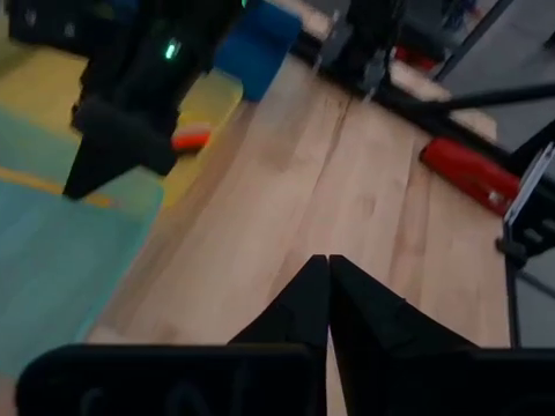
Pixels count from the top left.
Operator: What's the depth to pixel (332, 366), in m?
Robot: Looks like 0.388 meters.
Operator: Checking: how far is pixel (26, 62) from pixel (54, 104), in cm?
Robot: It comes to 7.0 centimeters.
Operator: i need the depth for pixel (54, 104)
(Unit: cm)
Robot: 43.9 centimeters, roughly.
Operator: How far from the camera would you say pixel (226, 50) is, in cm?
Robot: It's 59.9 centimeters away.
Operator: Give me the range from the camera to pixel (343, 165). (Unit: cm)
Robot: Close to 56.4 centimeters.
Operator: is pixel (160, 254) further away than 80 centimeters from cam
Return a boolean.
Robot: false
